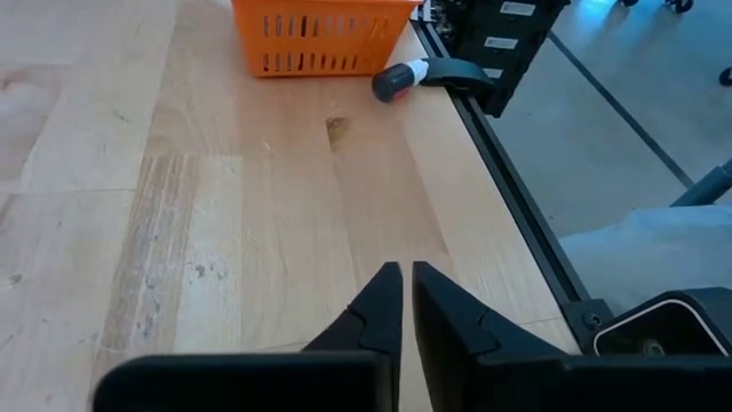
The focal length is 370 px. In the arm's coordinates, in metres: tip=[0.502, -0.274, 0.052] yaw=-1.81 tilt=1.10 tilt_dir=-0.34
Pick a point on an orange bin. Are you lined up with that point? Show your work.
Orange bin: at (320, 33)
Spot straight below the gripper: (370, 341)
Gap right in the picture: about -0.038 m
Gap up in the picture: about 0.162 m
Picture right, in the arm's axes = (cos(yaw), sin(yaw)) = (cos(-1.81), sin(-1.81)) = (-0.237, -0.972)
Picture up, in the arm's axes = (-sin(yaw), cos(yaw)) = (0.972, -0.237)
Move = gap right * picture right + gap up * picture up = -0.038 * (-0.237, -0.972) + 0.162 * (0.972, -0.237) = (0.166, -0.001) m
New position = tip + move = (0.502, -0.274) + (0.166, -0.001) = (0.668, -0.275) m
Length of the move = sqrt(0.166^2 + (-0.001)^2) = 0.166 m
Lined up (within 0.02 m)? 0.166 >= 0.02, so no
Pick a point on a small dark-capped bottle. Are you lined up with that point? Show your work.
Small dark-capped bottle: at (398, 79)
Spot straight below the gripper: (370, 341)
Gap right in the picture: about 0.014 m
Gap up in the picture: about 0.162 m
Picture right, in the arm's axes = (cos(yaw), sin(yaw)) = (cos(-1.81), sin(-1.81)) = (-0.237, -0.972)
Picture up, in the arm's axes = (-sin(yaw), cos(yaw)) = (0.972, -0.237)
Move = gap right * picture right + gap up * picture up = 0.014 * (-0.237, -0.972) + 0.162 * (0.972, -0.237) = (0.154, -0.052) m
New position = tip + move = (0.502, -0.274) + (0.154, -0.052) = (0.656, -0.326) m
Length of the move = sqrt(0.154^2 + (-0.052)^2) = 0.163 m
Lined up (within 0.02 m)? 0.163 >= 0.02, so no
